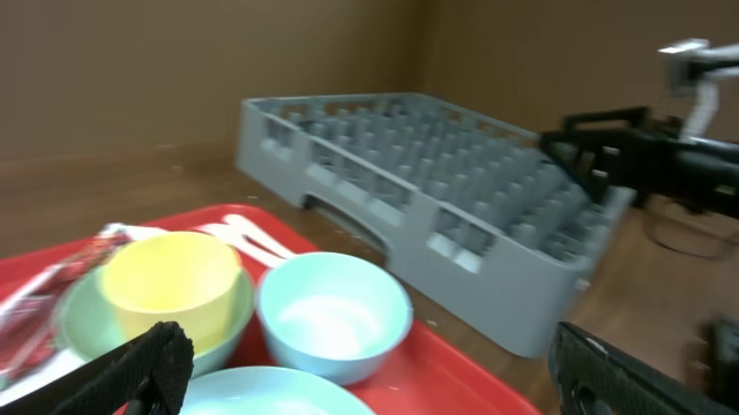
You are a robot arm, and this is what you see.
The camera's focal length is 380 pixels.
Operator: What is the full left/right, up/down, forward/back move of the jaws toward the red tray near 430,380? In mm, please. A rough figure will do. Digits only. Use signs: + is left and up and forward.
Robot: -48, -183, 136
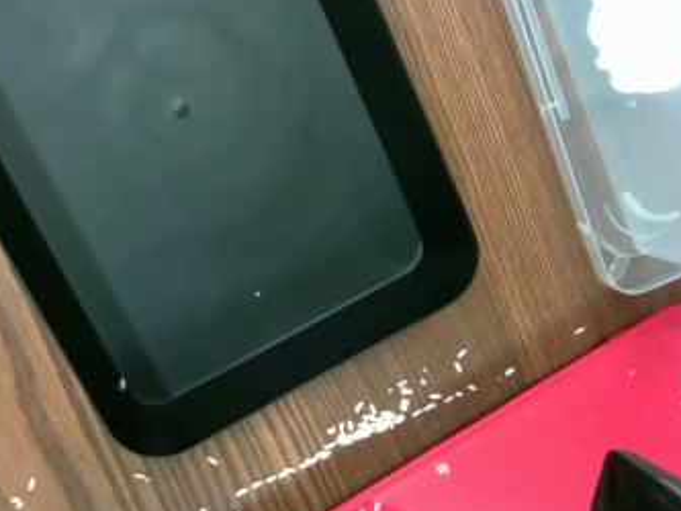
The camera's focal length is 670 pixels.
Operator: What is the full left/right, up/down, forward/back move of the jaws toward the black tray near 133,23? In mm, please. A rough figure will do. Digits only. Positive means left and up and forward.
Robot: 66, 33, 247
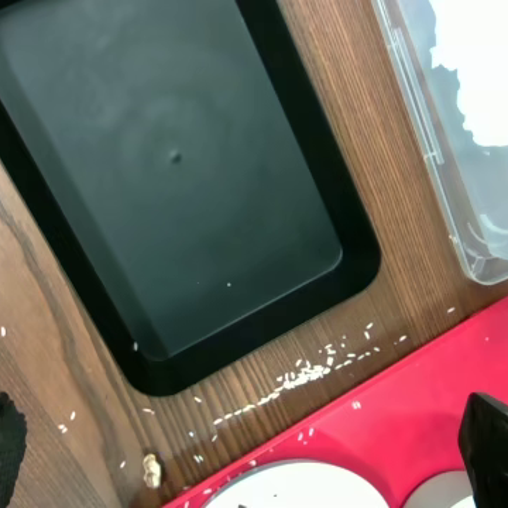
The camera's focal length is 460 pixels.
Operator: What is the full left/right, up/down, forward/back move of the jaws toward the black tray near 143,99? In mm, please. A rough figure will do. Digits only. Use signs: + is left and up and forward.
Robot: 66, 32, 246
